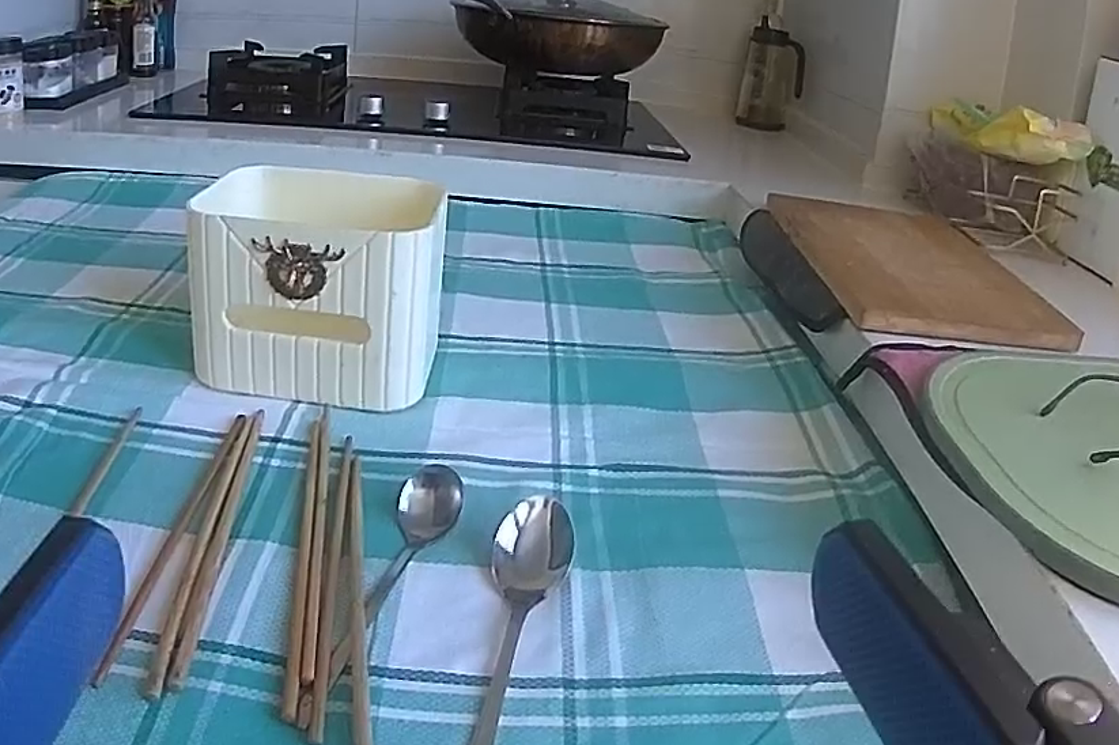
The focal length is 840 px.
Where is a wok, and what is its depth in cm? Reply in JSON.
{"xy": [558, 30], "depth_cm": 106.2}
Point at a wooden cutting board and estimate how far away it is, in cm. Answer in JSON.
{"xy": [898, 269], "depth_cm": 63.2}
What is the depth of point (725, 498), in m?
0.46
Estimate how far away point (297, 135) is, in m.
1.00
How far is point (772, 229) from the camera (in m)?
0.77
